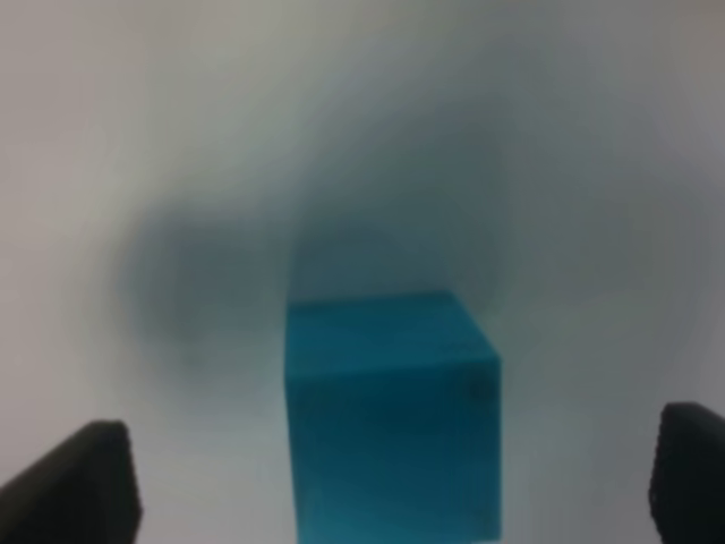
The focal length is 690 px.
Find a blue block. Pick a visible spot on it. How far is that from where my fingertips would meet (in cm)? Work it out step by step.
Where the fingertips would meet: at (379, 444), depth: about 12.0 cm
Blue block: at (393, 379), depth: about 12.4 cm
Forward = object depth - fingertip depth = 12.4 - 12.0 = 0.4 cm
Right of the fingertips: about 0.3 cm
Down from the fingertips: about -1.1 cm
Total distance = sqrt(forward^2 + right^2 + down^2) = sqrt(0.4^2 + 0.3^2 + (-1.1)^2) = 1.2 cm
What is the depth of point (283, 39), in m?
0.146
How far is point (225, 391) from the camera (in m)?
0.162
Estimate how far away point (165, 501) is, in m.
0.167
